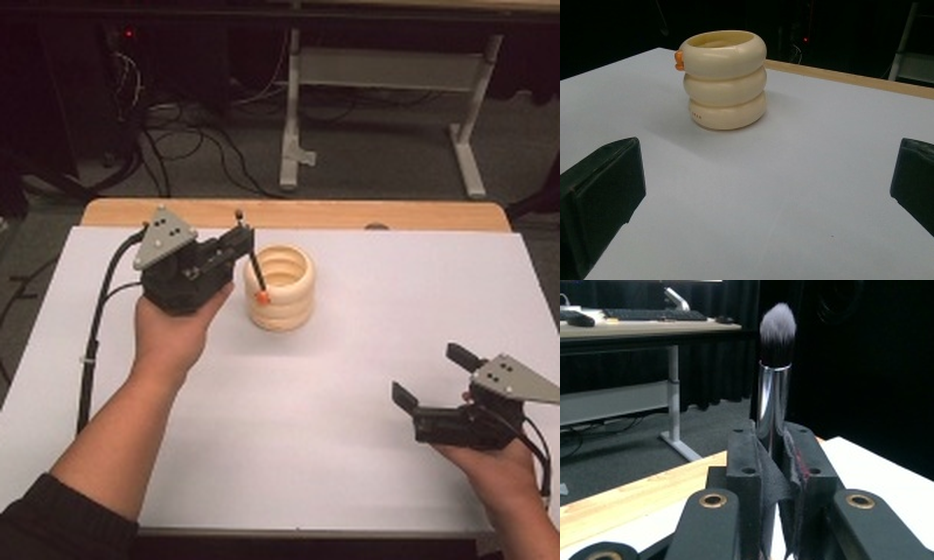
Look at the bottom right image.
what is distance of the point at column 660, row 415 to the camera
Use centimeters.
~231.7 cm.
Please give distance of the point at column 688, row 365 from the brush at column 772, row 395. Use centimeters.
~224.3 cm.
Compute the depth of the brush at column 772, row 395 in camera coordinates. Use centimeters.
~9.4 cm.
